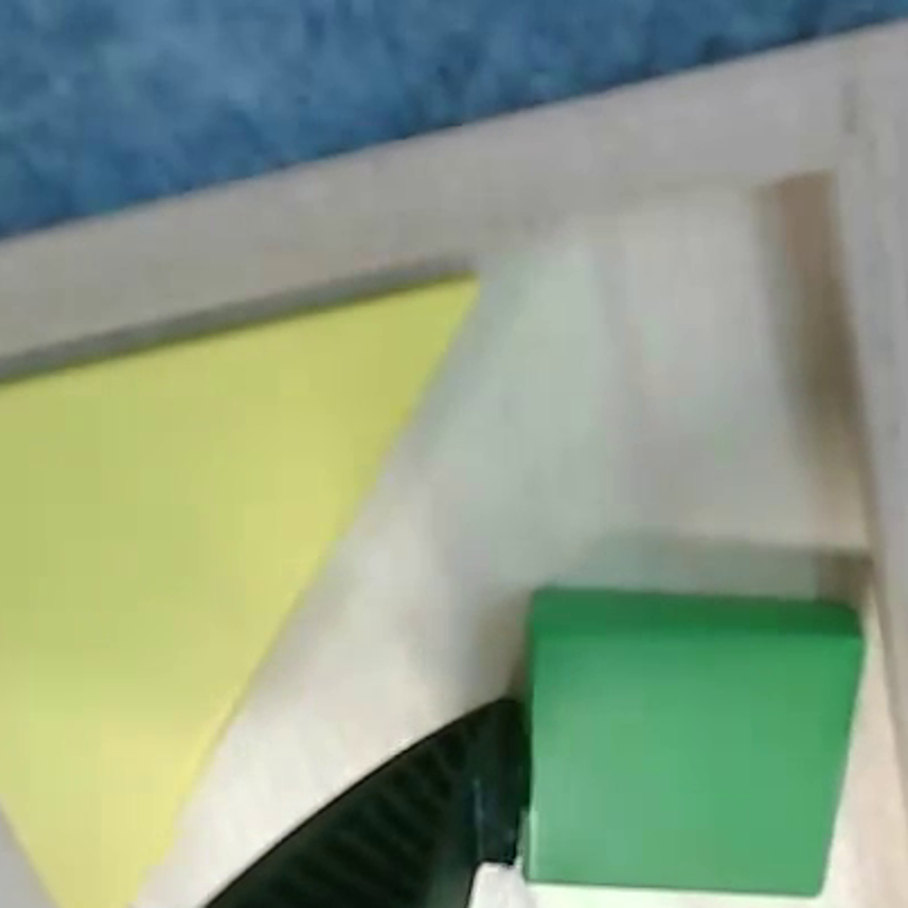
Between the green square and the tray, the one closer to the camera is the tray.
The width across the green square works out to 1.4 inches.
